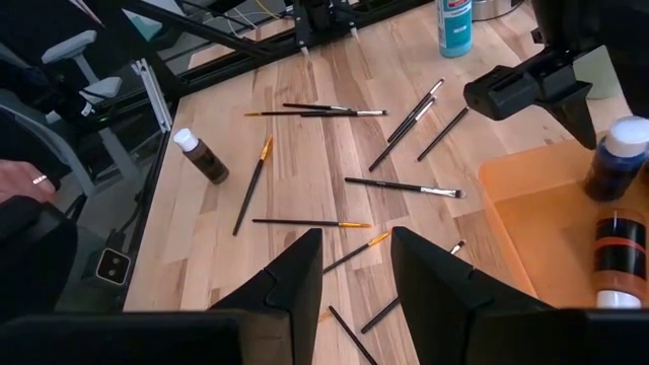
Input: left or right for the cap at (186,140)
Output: left
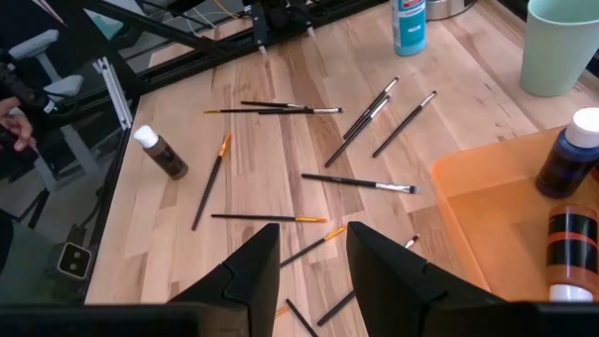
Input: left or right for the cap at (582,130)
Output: right
